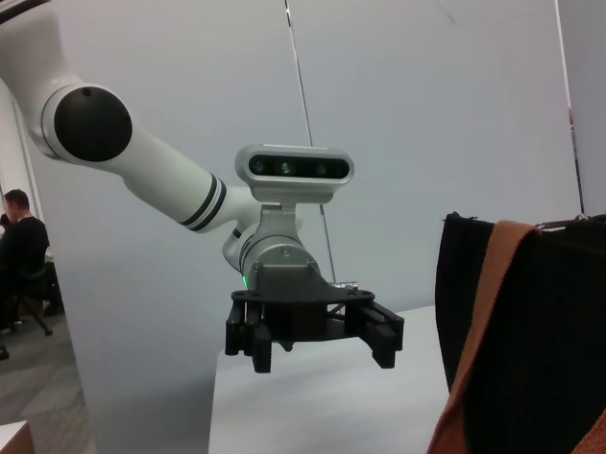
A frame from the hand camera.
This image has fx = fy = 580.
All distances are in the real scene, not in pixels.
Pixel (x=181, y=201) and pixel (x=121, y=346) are 40.0 cm apart.
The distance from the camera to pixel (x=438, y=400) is 56.1 cm.
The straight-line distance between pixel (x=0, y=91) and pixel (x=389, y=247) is 440.2 cm.
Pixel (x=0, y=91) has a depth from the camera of 444.0 cm.
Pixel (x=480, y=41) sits 88.7 cm from the camera.
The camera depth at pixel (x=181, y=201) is 55.9 cm.
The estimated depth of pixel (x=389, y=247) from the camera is 90.5 cm.
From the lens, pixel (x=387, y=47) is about 87.2 cm away.
